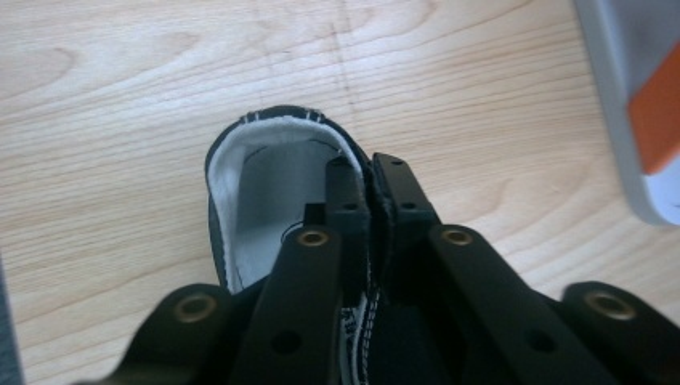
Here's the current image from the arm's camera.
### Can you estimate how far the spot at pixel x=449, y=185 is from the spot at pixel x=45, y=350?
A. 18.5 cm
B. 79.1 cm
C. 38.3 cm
A

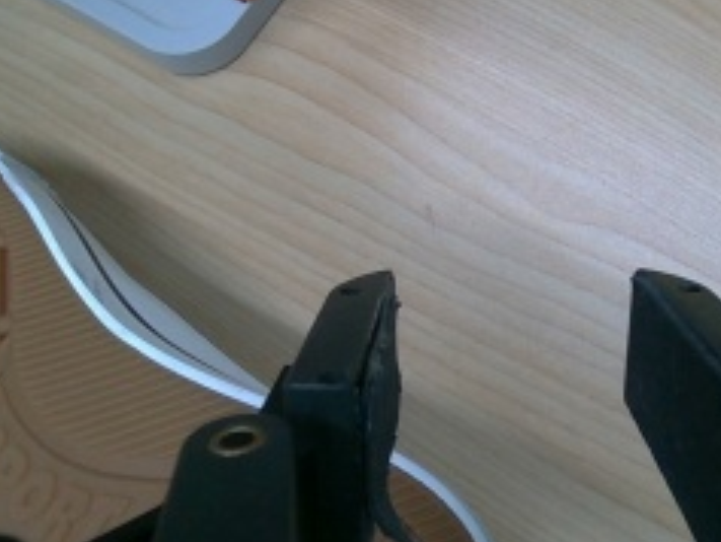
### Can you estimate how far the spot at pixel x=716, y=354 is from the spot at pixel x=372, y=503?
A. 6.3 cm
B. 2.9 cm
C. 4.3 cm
C

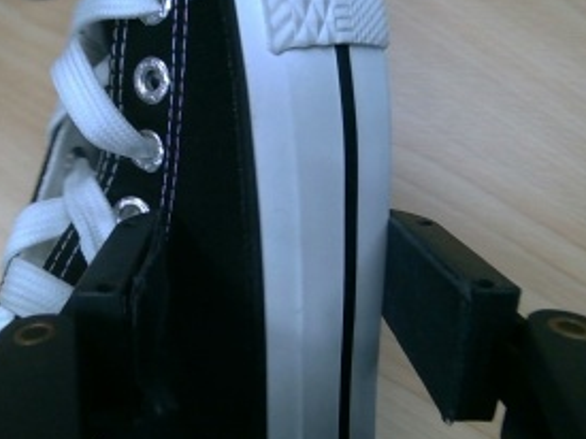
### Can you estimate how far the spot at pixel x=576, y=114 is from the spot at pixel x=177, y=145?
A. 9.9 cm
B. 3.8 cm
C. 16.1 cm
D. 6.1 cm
C

